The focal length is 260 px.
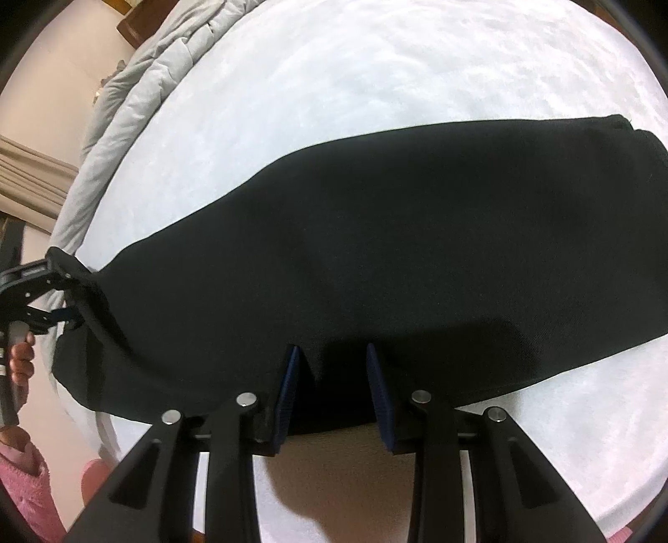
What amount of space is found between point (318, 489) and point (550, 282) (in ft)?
0.487

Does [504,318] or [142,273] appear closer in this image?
[504,318]

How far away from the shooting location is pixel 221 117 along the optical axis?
10.26 inches

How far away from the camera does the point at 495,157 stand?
10.0cm

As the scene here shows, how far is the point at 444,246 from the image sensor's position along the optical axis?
105 millimetres

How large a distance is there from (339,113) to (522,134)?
0.126 meters

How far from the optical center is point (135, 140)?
48.4 centimetres

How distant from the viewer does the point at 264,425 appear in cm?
6.7

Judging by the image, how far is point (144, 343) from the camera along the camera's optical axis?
6.93 inches

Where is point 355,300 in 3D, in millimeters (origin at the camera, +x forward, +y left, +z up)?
(116, -10, -7)

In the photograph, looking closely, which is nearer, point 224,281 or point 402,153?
point 402,153

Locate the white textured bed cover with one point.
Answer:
[376, 63]

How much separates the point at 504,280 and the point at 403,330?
0.161ft

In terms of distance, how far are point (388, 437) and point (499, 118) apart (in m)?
0.168

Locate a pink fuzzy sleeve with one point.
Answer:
(25, 480)

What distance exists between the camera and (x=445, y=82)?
0.124m

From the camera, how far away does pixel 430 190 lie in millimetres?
112

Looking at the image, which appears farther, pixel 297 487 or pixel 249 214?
pixel 249 214

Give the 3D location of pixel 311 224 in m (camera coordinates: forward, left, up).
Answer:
(0.133, 0.011, 0.032)
